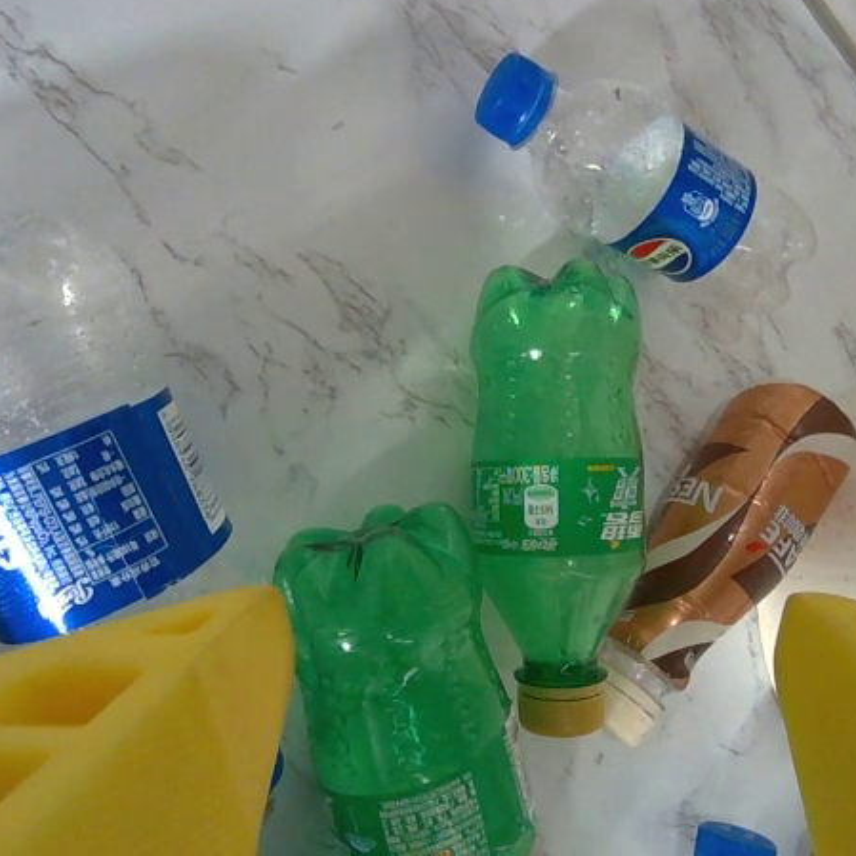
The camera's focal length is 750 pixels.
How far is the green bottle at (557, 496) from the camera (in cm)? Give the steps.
Actual size ≈ 15.2 cm
Edges: (553, 279), (563, 735)
Apparent size = √((563 − 553)² + (735 − 279)²) = 456 px
Distance = focal length × actual size ÷ apparent size = 750 × 15.2 ÷ 456 = 25.0 cm
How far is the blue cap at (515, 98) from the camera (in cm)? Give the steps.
Actual size ≈ 3.0 cm
Edges: (493, 135), (537, 64)
Apparent size = √((537 − 493)² + (135 − 64)²) = 84 px
Distance = focal length × actual size ÷ apparent size = 750 × 3.0 ÷ 84 = 26.8 cm
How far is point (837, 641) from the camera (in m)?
0.077
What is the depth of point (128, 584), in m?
0.164
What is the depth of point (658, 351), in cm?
34.9
